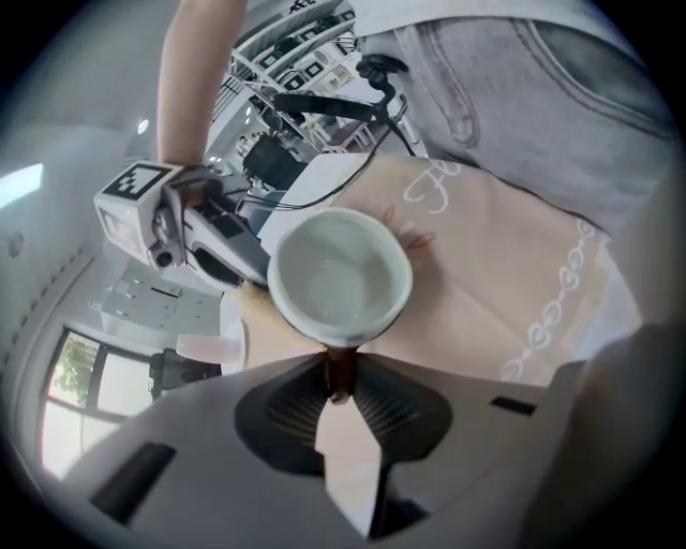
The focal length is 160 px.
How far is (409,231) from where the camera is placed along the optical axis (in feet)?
0.520

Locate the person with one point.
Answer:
(536, 107)

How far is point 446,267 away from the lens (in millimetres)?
125

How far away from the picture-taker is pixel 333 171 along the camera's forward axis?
0.312 meters

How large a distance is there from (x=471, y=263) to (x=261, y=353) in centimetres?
32.6

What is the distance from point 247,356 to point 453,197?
41.6 centimetres

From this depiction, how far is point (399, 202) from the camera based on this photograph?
17.9 centimetres

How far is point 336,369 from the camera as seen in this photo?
3.96 inches

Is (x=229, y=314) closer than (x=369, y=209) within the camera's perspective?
No

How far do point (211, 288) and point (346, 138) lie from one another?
277.8cm

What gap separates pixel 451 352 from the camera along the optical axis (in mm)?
101

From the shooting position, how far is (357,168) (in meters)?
0.260

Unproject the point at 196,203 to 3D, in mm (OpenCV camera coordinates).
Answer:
(-127, -63, 109)

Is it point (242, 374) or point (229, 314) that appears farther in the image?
point (229, 314)

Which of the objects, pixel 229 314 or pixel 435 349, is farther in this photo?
pixel 229 314

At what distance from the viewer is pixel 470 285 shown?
0.108 m

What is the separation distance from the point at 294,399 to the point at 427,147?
0.311m

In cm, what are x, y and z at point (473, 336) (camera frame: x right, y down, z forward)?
(9.8, 4.6, 9.5)
